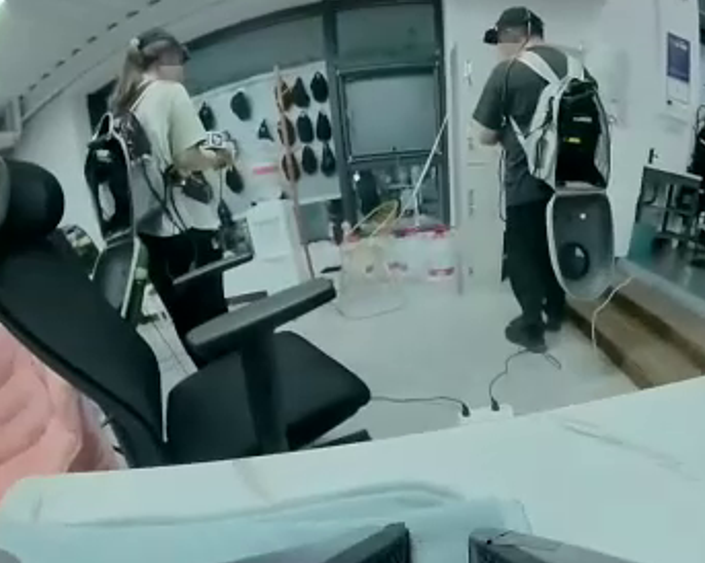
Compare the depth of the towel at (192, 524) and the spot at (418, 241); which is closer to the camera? towel at (192, 524)
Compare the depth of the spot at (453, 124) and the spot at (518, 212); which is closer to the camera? spot at (518, 212)
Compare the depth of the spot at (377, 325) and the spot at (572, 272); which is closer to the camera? spot at (572, 272)
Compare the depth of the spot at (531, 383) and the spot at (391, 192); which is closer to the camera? spot at (531, 383)
